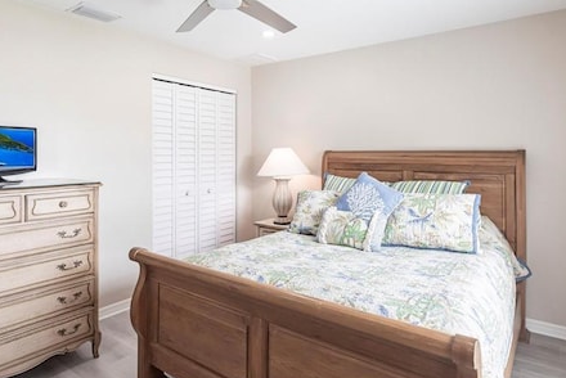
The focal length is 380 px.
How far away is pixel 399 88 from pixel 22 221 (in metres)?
3.26

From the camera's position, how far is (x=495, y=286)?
2236 mm

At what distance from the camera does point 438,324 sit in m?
1.56

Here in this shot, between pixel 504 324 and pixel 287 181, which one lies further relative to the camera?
pixel 287 181

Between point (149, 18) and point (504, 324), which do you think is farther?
point (149, 18)

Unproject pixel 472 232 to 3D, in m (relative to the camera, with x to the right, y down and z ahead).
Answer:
(1.20, 0.27, 2.64)

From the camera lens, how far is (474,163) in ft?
10.9

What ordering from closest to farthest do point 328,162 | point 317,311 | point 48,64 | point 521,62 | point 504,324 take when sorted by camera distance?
point 317,311 < point 504,324 < point 48,64 < point 521,62 < point 328,162

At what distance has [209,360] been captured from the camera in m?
1.98

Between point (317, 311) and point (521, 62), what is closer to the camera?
point (317, 311)

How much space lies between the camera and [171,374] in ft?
6.98

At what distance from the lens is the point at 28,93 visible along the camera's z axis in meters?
2.55

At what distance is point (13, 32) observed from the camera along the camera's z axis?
2431 mm

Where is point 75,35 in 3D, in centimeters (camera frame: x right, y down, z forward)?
(-165, -122, 281)

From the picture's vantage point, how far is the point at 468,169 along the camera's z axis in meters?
3.34

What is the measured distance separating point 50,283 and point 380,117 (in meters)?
3.12

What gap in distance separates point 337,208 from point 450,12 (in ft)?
5.63

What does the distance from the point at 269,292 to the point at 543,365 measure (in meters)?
2.19

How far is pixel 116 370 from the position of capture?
7.96 feet

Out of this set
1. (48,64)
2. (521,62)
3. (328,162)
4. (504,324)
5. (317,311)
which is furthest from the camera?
(328,162)

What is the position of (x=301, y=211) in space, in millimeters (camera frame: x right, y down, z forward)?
(134, 175, 3133)

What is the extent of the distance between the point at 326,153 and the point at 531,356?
7.47ft

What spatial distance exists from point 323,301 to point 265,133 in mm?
3214
